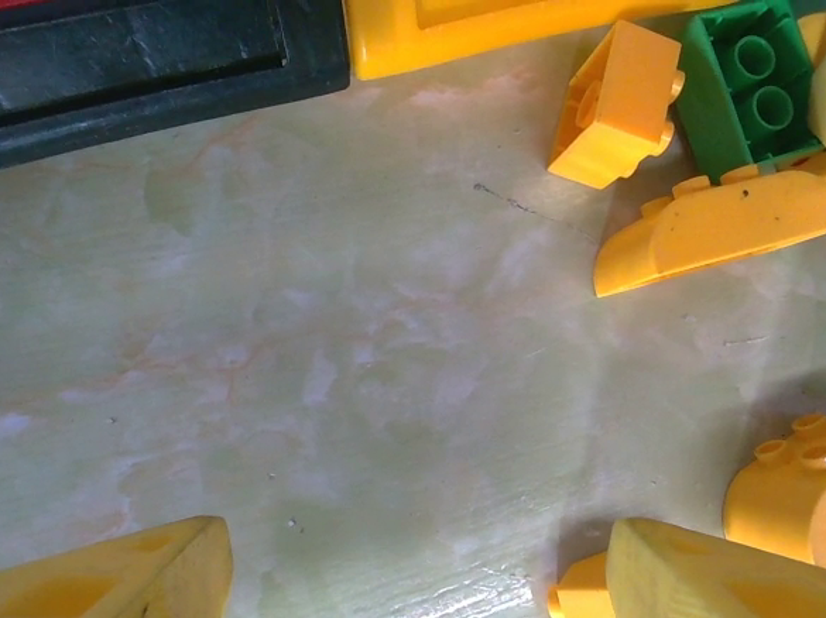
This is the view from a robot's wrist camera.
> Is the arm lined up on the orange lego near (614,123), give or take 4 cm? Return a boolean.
False
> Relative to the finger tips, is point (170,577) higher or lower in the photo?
Lower
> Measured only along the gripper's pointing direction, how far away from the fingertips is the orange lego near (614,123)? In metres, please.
0.084
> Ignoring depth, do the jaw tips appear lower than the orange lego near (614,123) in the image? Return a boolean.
True
